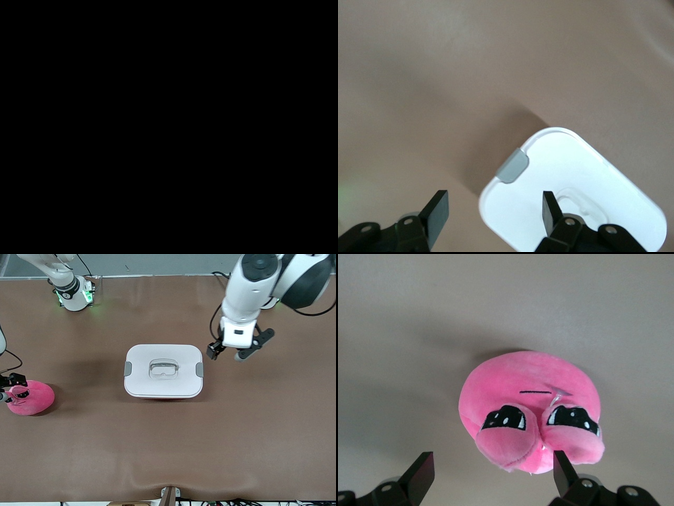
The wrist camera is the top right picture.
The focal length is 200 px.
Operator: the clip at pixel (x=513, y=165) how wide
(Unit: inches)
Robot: 1.3 in
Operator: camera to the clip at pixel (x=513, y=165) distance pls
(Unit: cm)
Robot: 35.4 cm
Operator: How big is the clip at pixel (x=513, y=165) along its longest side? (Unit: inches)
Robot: 2.5 in
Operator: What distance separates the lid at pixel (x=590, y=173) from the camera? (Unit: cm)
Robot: 36.7 cm
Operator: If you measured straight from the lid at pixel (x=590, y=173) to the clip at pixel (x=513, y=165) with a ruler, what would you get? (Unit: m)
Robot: 0.141 m
